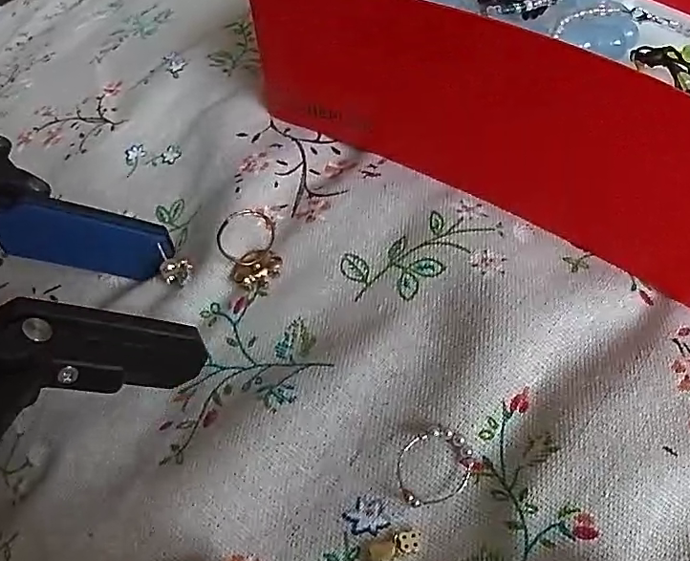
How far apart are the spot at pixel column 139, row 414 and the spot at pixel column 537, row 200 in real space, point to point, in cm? 11.6 cm
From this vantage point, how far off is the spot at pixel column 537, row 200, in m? 0.152 m.
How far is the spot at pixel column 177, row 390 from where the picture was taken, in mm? 142 mm.
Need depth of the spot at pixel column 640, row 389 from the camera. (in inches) Looks like 4.8 in.
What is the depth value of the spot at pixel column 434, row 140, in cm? The depth is 16.3 cm.
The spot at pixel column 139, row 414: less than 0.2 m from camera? yes
